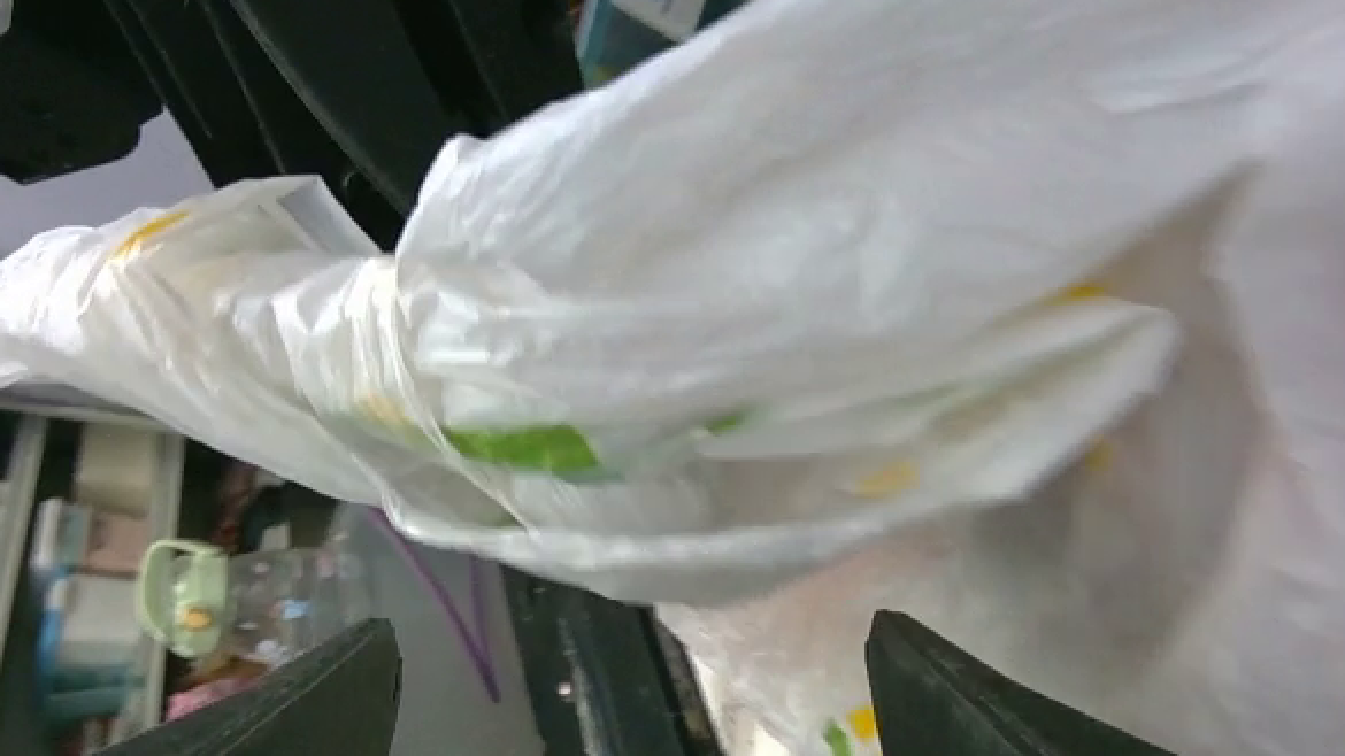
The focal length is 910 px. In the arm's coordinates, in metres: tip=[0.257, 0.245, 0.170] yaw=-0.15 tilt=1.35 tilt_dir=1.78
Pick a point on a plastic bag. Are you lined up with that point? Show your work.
Plastic bag: pixel (725, 322)
Going straight down, the gripper lands at: (1164, 677)
Offset right in the picture ≈ 0.058 m (measured in the arm's xy plane; from this camera angle, the point appears left of the landing spot)
Offset up in the picture ≈ 0.024 m
Picture right, in the arm's axes = (cos(yaw), sin(yaw)) = (cos(-0.15), sin(-0.15)) = (0.989, -0.149)
Picture up, in the arm's axes = (-sin(yaw), cos(yaw)) = (0.149, 0.989)
Move = offset right × picture right + offset up × picture up = 0.058 × (0.989, -0.149) + 0.024 × (0.149, 0.989) = (0.061, 0.015) m
New position = tip + move = (0.257, 0.245) + (0.061, 0.015) = (0.318, 0.260) m
Length of the move = √(0.061² + 0.015²) = 0.063 m
Lined up (within 0.02 m)? 0.063 ≥ 0.02, so no
